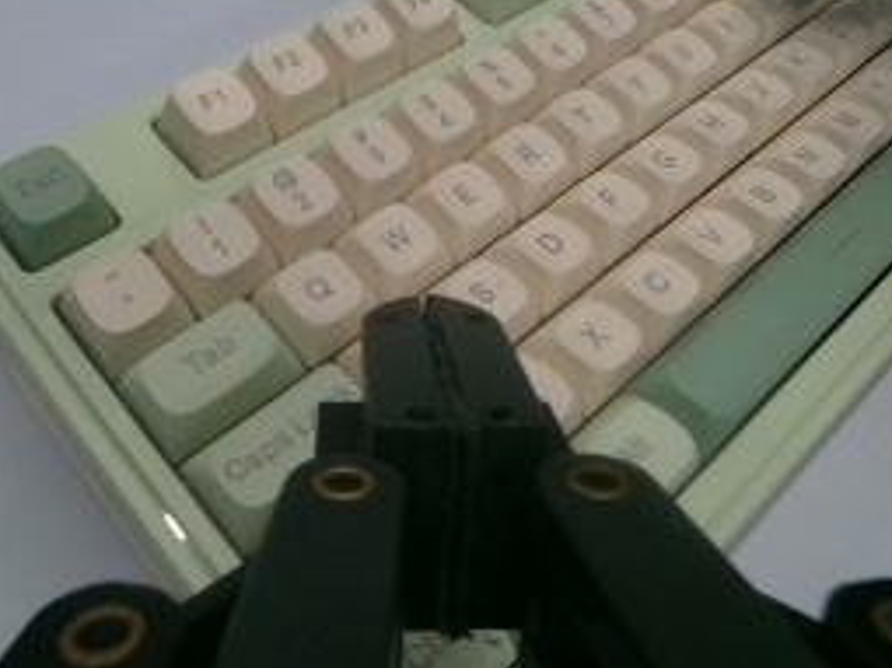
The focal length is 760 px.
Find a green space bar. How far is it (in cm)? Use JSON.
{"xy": [725, 361], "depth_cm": 13.8}
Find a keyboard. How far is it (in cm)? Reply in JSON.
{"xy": [701, 166], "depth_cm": 16.2}
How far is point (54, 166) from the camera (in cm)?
13.9
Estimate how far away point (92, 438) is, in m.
0.125
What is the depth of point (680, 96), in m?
0.179
